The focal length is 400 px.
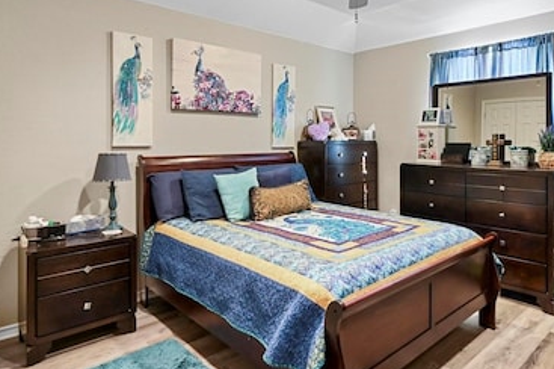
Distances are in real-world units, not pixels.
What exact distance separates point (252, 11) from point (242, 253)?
264 centimetres

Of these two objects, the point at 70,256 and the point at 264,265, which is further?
the point at 70,256

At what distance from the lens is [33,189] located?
3.23 metres

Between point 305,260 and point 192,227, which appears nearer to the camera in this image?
point 305,260

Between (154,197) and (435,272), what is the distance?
235cm

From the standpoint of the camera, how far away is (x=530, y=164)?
3409 mm

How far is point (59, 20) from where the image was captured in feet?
10.5

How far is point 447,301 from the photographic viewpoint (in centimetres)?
255

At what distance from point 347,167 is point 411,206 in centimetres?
90

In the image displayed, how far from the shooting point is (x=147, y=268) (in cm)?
352

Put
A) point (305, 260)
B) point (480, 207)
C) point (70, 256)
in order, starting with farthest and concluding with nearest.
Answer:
point (480, 207)
point (70, 256)
point (305, 260)

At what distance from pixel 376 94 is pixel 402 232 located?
106 inches

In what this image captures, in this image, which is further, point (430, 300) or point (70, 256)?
point (70, 256)

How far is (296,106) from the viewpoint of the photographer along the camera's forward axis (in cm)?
467

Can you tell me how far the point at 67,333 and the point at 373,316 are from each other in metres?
2.06

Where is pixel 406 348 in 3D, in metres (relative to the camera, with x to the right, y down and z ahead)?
(0.75, 0.92, 2.28)

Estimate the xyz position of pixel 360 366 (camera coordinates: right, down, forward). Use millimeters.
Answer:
(429, 892, 2033)

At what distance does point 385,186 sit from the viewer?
4.98 metres

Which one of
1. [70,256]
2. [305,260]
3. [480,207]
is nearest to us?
[305,260]

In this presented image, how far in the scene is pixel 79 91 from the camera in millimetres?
3333

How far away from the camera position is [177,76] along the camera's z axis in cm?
376

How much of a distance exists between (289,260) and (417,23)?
336 centimetres

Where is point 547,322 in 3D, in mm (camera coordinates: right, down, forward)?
(2087, 1056, 2917)
